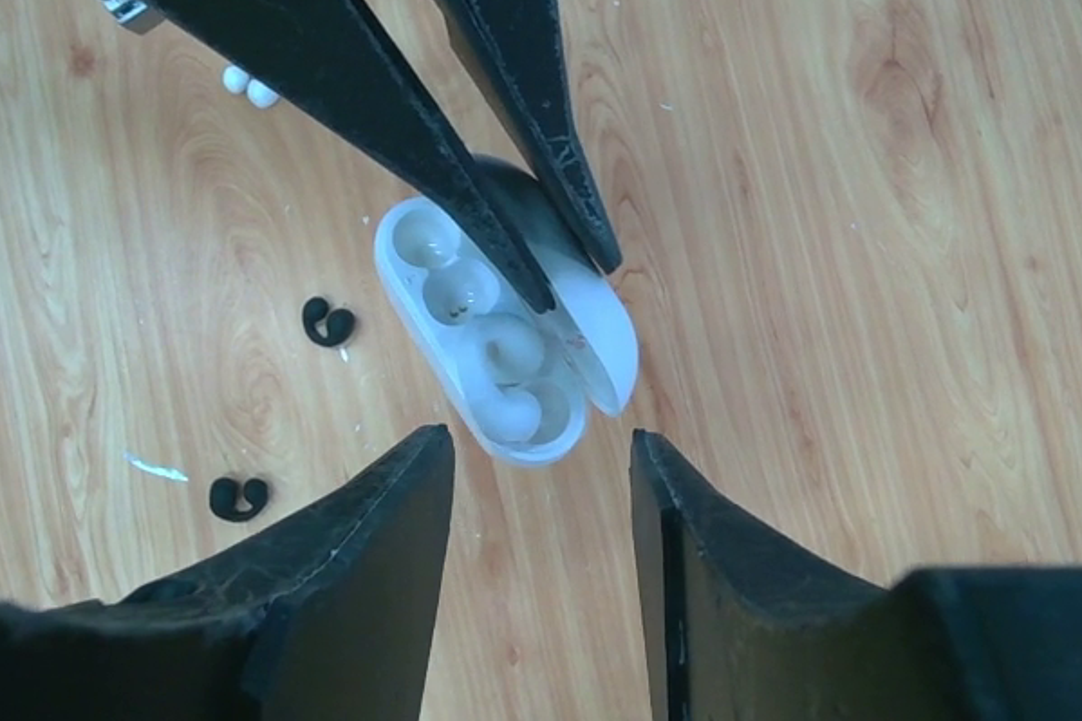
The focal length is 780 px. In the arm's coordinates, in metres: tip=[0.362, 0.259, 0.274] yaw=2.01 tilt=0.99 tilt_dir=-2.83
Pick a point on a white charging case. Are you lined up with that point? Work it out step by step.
White charging case: pixel (528, 364)
Going straight down, the gripper lands at: (529, 447)
Error right in the image ≈ 0.000 m
Error up in the image ≈ 0.018 m
Image right, in the arm's axes = (cos(yaw), sin(yaw)) = (cos(2.01), sin(2.01)) = (-0.425, 0.905)
Image up, in the arm's axes = (-sin(yaw), cos(yaw)) = (-0.905, -0.425)
Move = error right × image right + error up × image up = 0.000 × (-0.425, 0.905) + 0.018 × (-0.905, -0.425) = (-0.016, -0.008) m
Goal = tip + move = (0.362, 0.259) + (-0.016, -0.008) = (0.346, 0.251) m
Length of the move = √((-0.016)² + (-0.008)²) = 0.018 m
Lined up (within 0.02 m)? 0.018 < 0.02, so yes
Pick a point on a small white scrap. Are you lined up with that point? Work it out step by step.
Small white scrap: pixel (145, 467)
Going straight down, the gripper lands at: (529, 447)
Error right in the image ≈ -0.161 m
Error up in the image ≈ -0.012 m
Image right, in the arm's axes = (cos(yaw), sin(yaw)) = (cos(2.01), sin(2.01)) = (-0.425, 0.905)
Image up, in the arm's axes = (-sin(yaw), cos(yaw)) = (-0.905, -0.425)
Move = error right × image right + error up × image up = -0.161 × (-0.425, 0.905) + (-0.012) × (-0.905, -0.425) = (0.079, -0.141) m
Goal = tip + move = (0.362, 0.259) + (0.079, -0.141) = (0.441, 0.118) m
Length of the move = √(0.079² + (-0.141)²) = 0.162 m
Lined up (within 0.02 m)? 0.162 ≥ 0.02, so no
